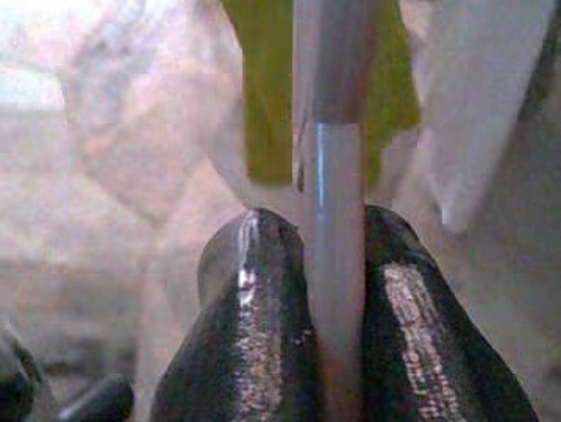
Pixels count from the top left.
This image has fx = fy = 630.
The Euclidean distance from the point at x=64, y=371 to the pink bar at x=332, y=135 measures 81 cm.
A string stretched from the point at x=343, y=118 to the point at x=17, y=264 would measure 88 cm.
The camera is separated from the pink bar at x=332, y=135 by 7 cm.
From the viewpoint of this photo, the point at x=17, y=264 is 86 cm away.
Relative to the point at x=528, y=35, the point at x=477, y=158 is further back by 17 cm.
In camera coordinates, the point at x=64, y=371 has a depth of 80 cm.
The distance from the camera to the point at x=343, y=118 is 7 cm.
